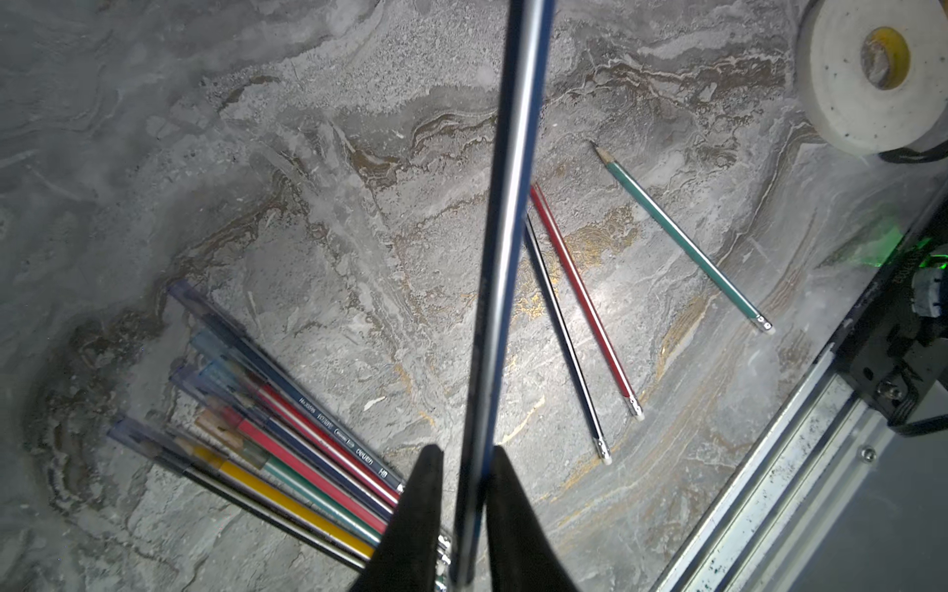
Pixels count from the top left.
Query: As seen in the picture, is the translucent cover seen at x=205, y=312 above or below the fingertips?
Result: above
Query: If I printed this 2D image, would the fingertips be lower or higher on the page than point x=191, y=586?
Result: higher
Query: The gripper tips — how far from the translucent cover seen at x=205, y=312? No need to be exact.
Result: ~19 cm
